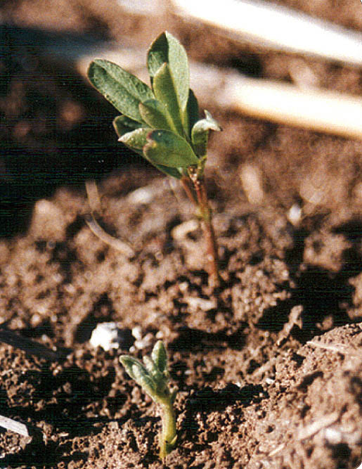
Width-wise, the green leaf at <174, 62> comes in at 0.7 centimetres.
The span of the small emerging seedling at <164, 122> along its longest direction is 4.3 centimetres.
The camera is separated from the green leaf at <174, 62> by 13.3 centimetres.
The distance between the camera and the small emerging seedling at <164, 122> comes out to 13.1 centimetres.
